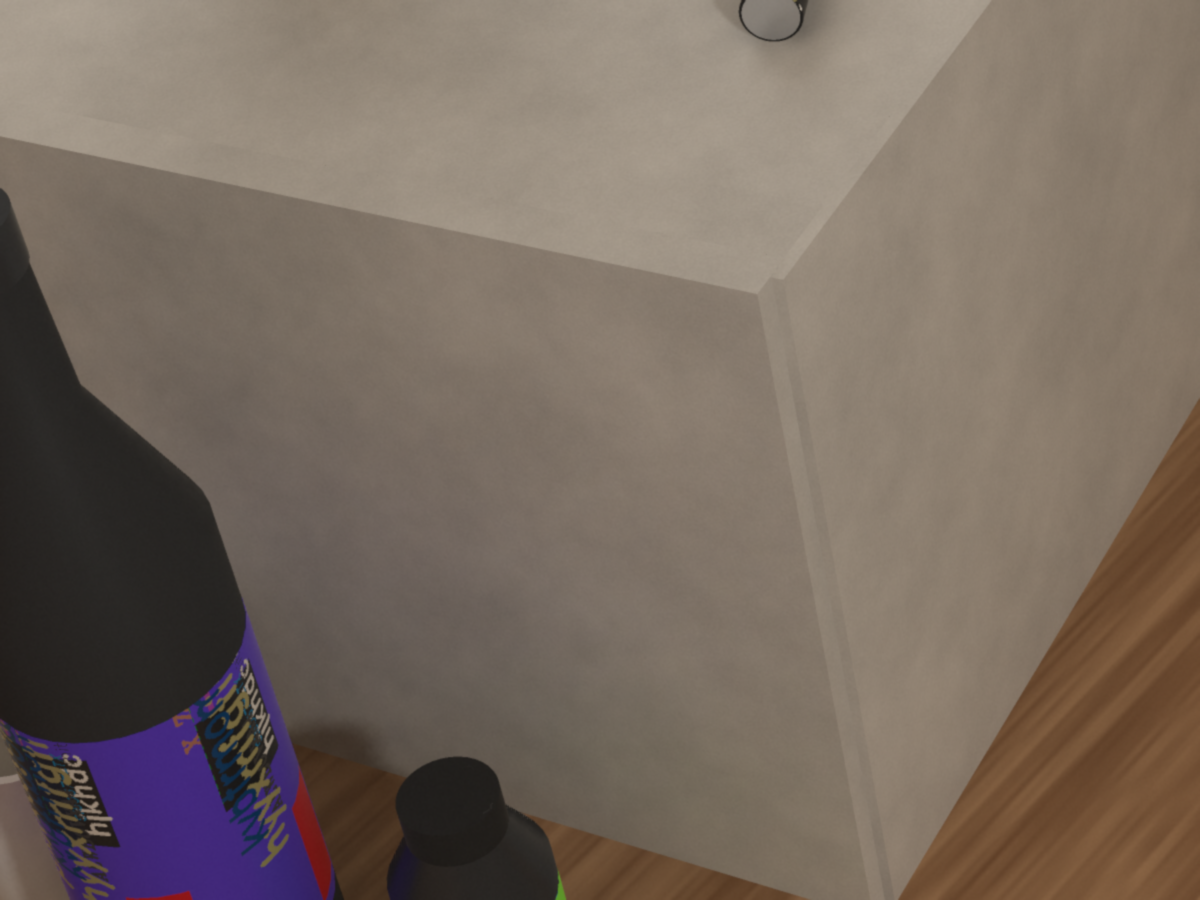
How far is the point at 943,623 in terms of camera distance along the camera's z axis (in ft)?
3.30

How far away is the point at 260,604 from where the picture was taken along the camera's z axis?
42.21 inches

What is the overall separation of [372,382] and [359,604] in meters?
0.10

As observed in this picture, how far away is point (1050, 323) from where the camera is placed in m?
1.03

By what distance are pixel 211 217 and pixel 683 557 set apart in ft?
0.54

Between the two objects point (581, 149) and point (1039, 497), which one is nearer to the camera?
point (581, 149)

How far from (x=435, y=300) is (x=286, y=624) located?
0.18m

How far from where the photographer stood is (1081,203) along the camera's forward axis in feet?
3.39

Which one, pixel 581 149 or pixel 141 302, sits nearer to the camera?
pixel 581 149

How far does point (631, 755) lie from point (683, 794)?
2.0 centimetres

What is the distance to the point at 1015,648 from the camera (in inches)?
41.85

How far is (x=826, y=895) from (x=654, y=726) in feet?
0.25

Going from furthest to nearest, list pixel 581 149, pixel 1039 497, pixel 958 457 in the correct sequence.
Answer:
1. pixel 1039 497
2. pixel 958 457
3. pixel 581 149

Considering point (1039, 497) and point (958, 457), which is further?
point (1039, 497)

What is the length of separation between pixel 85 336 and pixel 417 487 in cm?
11.7

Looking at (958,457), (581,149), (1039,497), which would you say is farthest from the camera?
(1039,497)

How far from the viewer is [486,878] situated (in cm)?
94.6

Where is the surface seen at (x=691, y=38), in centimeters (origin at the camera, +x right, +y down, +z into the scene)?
(2.6, -11.6, 95.4)

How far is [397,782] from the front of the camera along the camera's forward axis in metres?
1.09

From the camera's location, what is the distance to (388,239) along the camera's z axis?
920mm

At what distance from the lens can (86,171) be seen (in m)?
0.97

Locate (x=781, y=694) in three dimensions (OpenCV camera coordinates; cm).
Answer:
(5.2, 7.0, 96.6)

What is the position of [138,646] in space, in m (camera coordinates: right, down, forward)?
(-0.123, 0.052, 0.898)
